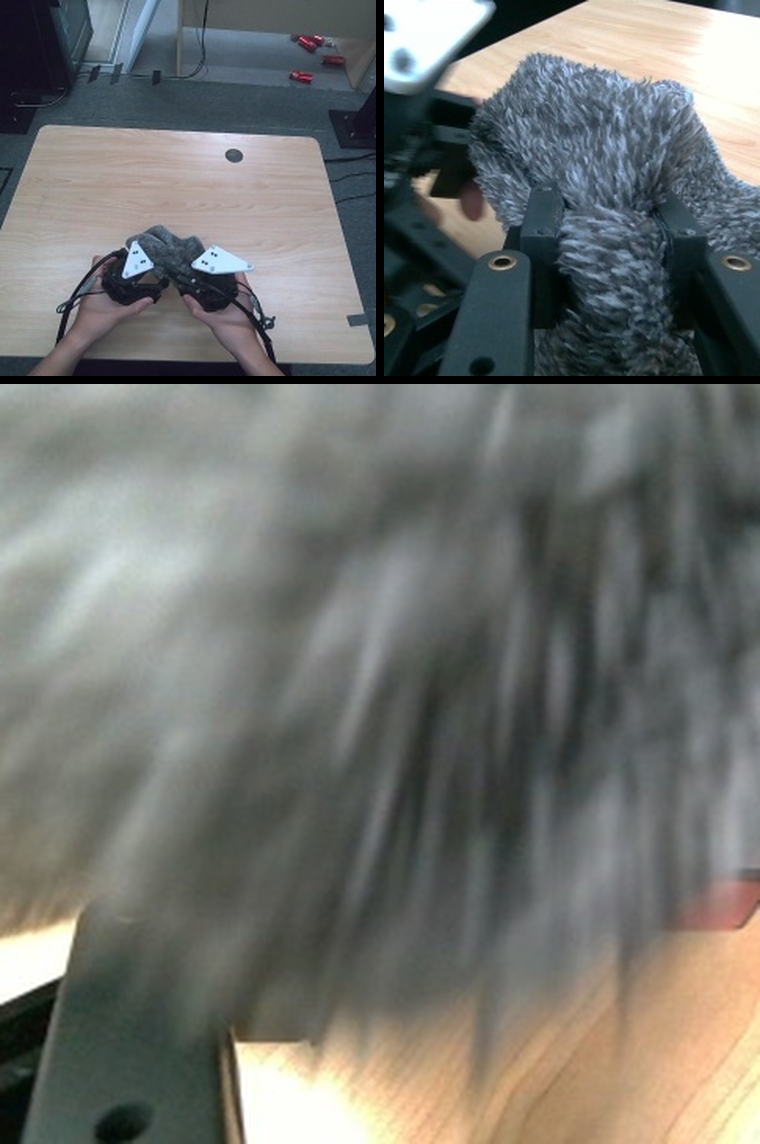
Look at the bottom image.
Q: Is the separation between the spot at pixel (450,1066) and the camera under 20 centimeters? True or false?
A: True
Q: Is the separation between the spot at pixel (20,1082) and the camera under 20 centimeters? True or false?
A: True
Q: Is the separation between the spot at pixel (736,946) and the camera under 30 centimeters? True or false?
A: True
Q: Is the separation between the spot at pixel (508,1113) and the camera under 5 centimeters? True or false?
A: False
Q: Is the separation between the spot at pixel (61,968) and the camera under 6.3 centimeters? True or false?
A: False
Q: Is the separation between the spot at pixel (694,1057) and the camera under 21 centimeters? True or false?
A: True
